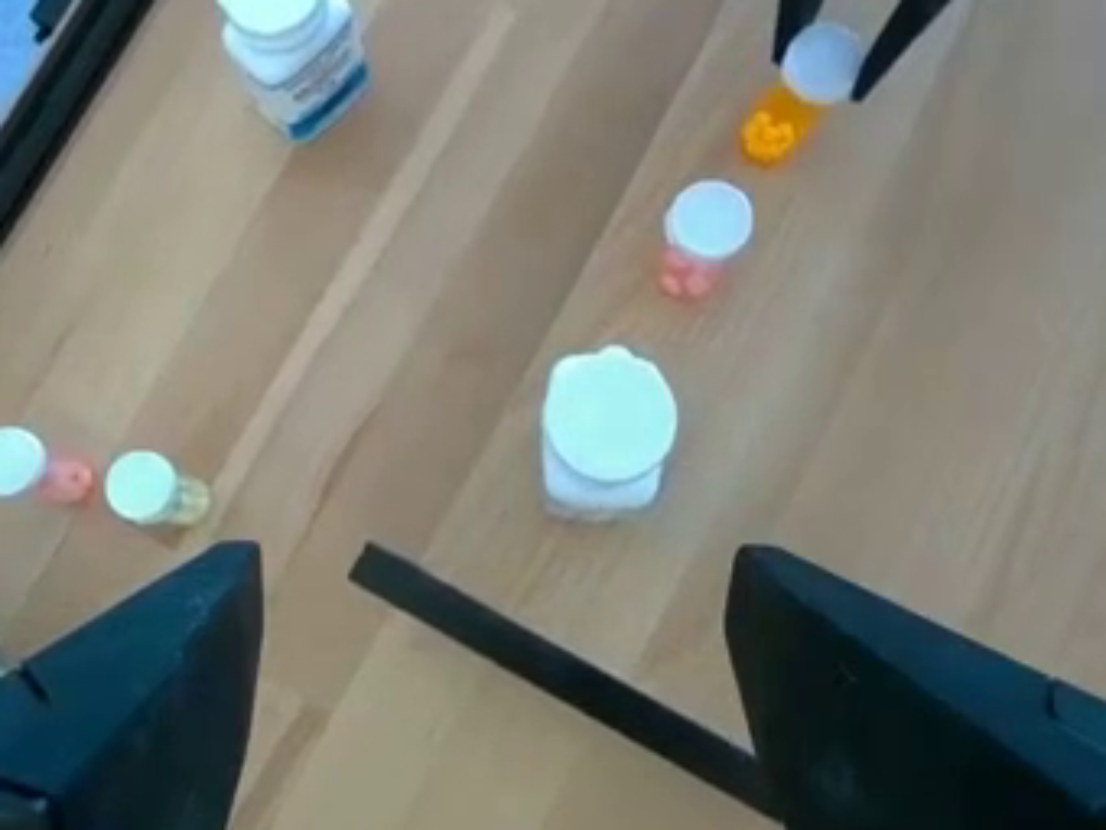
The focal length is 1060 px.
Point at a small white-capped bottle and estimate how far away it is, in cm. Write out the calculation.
Pixel: (294, 27)
Endpoints: (239, 66), (348, 8)
Size in the image = √((348 − 239)² + (66 − 8)²) = 123 px
Real size ≈ 5.0 cm
Depth = focal length × real size / size in the image = 1060 × 5.0 / 123 = 43.1 cm
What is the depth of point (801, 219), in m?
0.408
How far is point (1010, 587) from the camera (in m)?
0.374
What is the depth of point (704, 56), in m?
0.424
